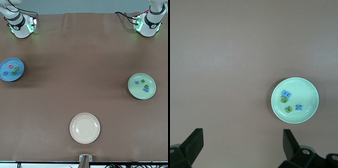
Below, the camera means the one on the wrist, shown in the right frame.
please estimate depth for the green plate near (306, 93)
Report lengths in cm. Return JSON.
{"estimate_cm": 58.5}
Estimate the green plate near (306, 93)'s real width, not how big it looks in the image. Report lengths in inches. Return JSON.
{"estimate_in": 7.8}
